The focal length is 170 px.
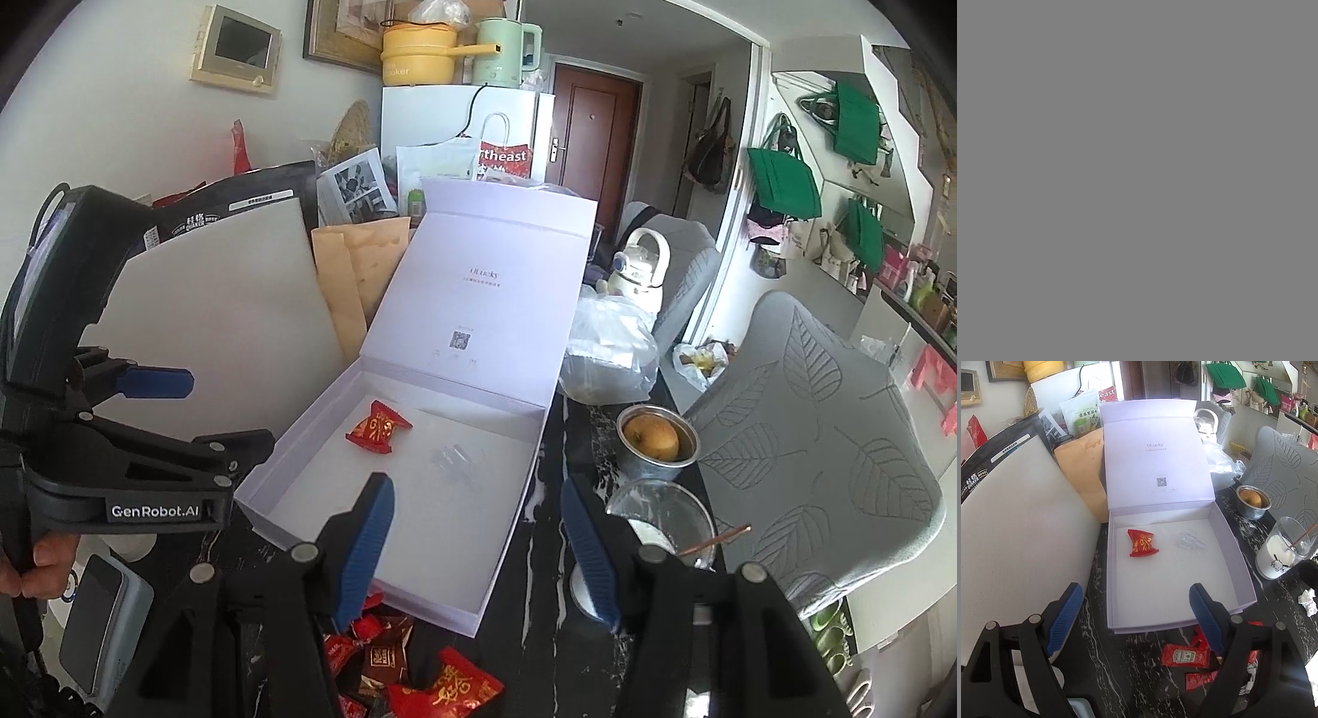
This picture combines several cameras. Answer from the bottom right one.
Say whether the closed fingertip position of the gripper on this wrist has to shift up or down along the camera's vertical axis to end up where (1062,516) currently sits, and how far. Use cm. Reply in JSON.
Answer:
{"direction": "up", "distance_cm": 7.1}

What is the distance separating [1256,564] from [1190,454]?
275mm

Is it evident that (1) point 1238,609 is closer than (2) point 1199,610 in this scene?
No

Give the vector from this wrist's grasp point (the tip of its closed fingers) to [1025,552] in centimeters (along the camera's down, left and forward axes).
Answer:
(-1.6, 13.9, 4.4)

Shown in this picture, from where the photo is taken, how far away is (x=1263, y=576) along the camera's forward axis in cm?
26.9

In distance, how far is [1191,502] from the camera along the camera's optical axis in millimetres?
332

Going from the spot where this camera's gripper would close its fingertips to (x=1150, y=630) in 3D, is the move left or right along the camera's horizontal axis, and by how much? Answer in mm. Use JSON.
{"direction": "right", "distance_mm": 21}

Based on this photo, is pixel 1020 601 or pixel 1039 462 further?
pixel 1039 462

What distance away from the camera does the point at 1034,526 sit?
0.643ft

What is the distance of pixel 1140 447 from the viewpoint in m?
0.33

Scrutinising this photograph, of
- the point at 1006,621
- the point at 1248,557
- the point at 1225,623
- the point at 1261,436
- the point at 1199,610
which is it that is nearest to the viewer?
the point at 1225,623

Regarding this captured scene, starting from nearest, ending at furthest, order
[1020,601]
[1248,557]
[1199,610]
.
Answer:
[1199,610]
[1020,601]
[1248,557]

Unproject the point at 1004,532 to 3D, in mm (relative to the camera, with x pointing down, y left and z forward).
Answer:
(-7, 150, 144)

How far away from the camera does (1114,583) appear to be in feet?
0.92

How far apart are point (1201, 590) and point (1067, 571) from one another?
0.22 meters

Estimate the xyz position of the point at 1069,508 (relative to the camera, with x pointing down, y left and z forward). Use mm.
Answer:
(-56, 125, 279)

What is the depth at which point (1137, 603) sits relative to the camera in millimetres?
270

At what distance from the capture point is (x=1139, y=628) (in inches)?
8.26

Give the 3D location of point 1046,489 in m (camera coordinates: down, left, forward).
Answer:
(-0.077, 0.144, 0.225)

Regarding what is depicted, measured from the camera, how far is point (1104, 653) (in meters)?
0.22

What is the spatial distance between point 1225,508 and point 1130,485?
0.25 metres

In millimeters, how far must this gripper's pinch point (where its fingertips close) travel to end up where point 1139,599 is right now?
161

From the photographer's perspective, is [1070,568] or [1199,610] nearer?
[1199,610]

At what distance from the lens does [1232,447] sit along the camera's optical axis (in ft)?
6.08

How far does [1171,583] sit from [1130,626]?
0.12 m

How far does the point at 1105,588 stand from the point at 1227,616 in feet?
0.82

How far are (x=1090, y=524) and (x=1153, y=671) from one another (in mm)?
301
